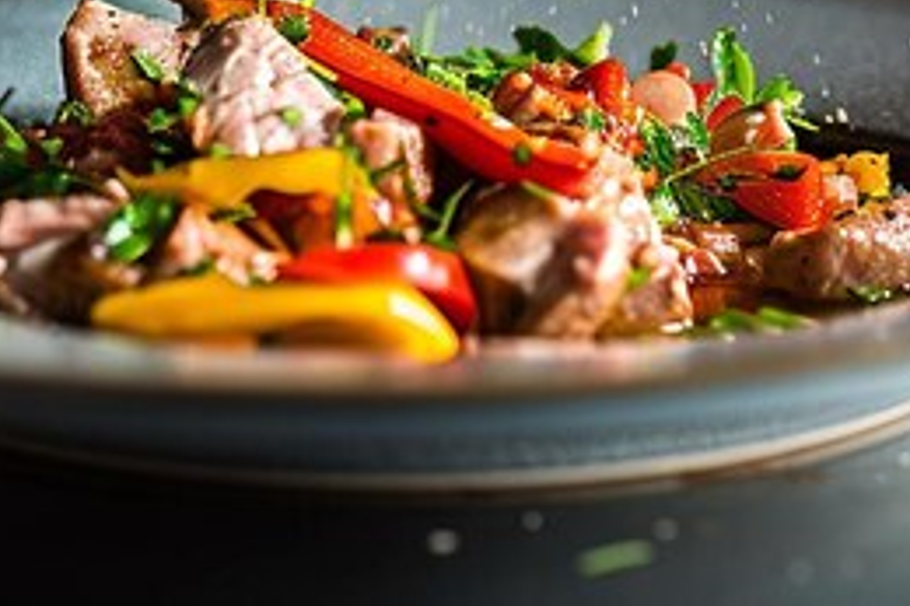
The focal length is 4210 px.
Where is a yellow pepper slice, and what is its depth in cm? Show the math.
Position in the image: (285, 313)
Edge pixels: (96, 303), (449, 324)
Span in the image = √((449 − 96)² + (324 − 303)²) = 354 px
True span ≈ 4.6 cm
Depth = focal length × true span ÷ span in the image = 4210 × 4.6 ÷ 354 = 54.7 cm
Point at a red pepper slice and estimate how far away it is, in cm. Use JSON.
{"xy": [421, 99], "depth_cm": 62.4}
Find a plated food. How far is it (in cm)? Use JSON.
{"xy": [397, 183], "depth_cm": 60.4}
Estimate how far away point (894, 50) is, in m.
0.726
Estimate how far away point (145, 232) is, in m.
0.576
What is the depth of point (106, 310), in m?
0.553
